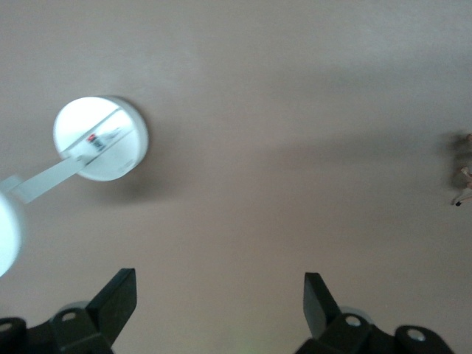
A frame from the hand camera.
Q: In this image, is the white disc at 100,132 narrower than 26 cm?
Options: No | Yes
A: Yes
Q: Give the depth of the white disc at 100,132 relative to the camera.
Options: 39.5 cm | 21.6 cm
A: 39.5 cm
